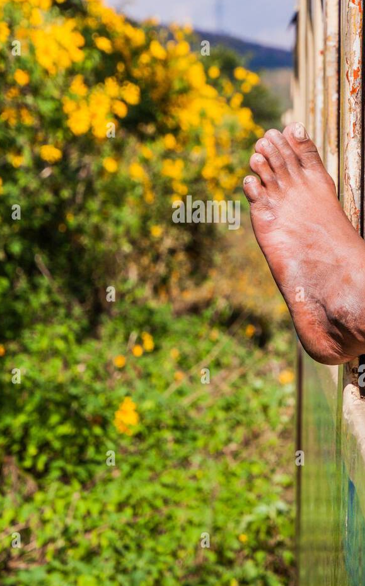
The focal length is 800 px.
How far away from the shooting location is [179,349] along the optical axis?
21.2ft

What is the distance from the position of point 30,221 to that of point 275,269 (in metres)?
4.36

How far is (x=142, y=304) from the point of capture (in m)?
7.07

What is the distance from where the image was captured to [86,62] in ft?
17.5

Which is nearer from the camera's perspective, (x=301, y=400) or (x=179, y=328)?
(x=301, y=400)

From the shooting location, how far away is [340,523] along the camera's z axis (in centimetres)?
132

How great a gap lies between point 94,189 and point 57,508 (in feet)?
10.4

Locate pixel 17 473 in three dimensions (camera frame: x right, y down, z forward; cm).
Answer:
(-85, 93, 427)

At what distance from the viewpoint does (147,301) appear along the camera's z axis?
24.1ft

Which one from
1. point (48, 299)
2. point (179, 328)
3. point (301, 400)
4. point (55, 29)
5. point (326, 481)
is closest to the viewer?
point (326, 481)

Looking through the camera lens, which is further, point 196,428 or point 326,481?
point 196,428

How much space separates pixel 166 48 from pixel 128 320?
8.18 feet

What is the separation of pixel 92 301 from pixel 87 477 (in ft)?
8.69

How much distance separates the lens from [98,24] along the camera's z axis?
6425 millimetres

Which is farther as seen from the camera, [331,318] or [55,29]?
[55,29]

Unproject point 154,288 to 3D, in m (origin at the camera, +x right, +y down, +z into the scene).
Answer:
(-0.27, -0.04, 7.75)

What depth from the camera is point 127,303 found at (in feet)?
22.3

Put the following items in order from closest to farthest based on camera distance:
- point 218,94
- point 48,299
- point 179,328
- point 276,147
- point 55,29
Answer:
point 276,147 → point 55,29 → point 48,299 → point 179,328 → point 218,94

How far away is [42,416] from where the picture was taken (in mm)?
4451

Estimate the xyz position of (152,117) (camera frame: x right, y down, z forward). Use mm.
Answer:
(-267, -1541, 7002)

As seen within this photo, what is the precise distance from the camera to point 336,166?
1.63 metres

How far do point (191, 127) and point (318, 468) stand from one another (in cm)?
568

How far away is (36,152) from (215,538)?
2.89 meters
